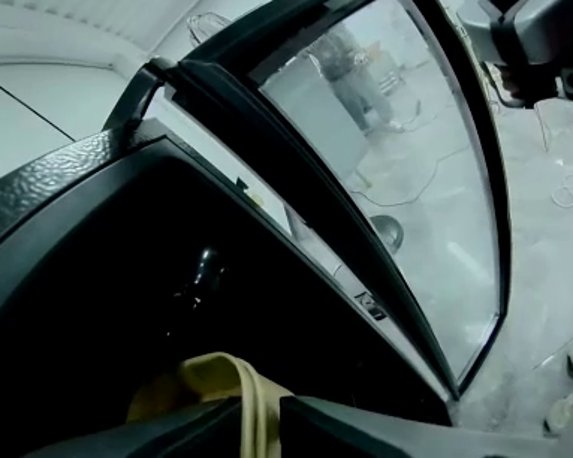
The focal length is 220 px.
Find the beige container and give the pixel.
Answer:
[219,383]

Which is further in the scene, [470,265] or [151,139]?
[470,265]

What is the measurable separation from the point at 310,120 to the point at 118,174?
16.2 centimetres

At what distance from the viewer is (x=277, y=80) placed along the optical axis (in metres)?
0.176

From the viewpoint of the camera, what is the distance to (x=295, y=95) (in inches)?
7.41

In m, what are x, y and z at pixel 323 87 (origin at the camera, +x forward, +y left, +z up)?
(0.204, -0.036, 0.132)

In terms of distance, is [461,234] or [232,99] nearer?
[232,99]

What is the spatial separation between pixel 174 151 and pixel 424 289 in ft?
3.826

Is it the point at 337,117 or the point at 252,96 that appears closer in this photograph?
the point at 252,96

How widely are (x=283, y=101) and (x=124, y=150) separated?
129mm

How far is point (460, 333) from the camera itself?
759 millimetres

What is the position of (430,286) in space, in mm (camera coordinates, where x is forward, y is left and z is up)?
(975, -691, -241)

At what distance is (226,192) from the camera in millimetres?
156

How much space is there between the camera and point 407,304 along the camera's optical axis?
9.93 inches

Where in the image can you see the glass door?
[422,148]

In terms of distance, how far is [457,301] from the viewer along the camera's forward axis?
85.5 cm

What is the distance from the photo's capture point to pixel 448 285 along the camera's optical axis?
0.931m

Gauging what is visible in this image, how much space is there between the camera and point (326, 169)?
0.169 metres

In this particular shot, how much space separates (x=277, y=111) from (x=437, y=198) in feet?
4.744
